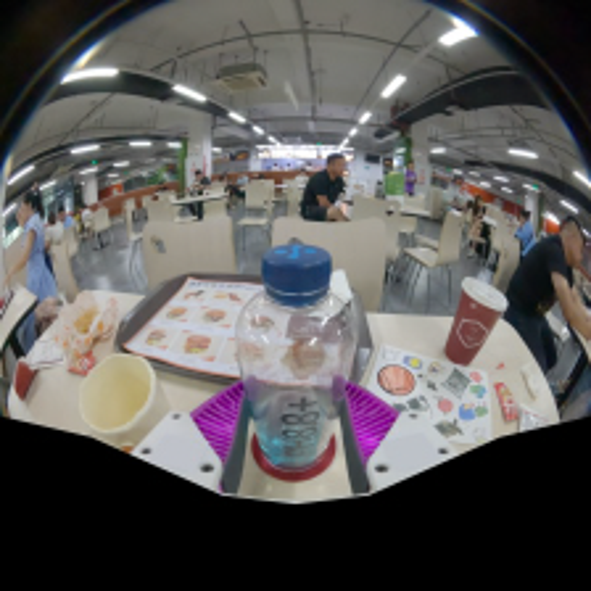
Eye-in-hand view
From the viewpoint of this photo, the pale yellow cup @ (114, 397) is 16.1cm away.
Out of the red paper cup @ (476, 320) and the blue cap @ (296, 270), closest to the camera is the blue cap.
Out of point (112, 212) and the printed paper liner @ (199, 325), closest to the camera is the printed paper liner @ (199, 325).
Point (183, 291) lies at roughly 47.5cm from the camera.
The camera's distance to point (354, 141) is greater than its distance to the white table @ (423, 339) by 567.1cm.
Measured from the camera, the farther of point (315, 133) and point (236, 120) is point (315, 133).
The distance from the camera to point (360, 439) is 8.0cm.
